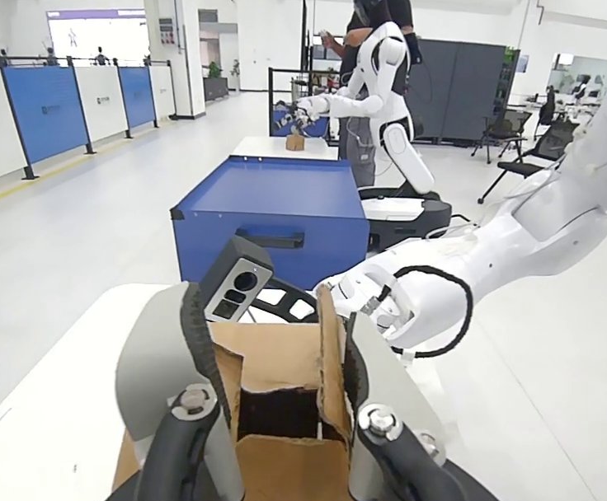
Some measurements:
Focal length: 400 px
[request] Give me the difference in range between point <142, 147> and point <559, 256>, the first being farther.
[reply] 5.31 meters farther.
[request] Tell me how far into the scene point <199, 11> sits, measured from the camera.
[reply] I'd say 7.22 meters.
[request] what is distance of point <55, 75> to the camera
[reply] 4.49 meters, roughly.
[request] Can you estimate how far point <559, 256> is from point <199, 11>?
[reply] Somewhere around 8.09 meters.
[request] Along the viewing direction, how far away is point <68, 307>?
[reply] Estimated at 1.95 meters.
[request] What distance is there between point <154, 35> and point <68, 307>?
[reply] Looks like 5.92 meters.
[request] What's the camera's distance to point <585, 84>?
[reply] Estimated at 6.21 meters.
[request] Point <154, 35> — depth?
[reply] 6.58 meters, roughly.
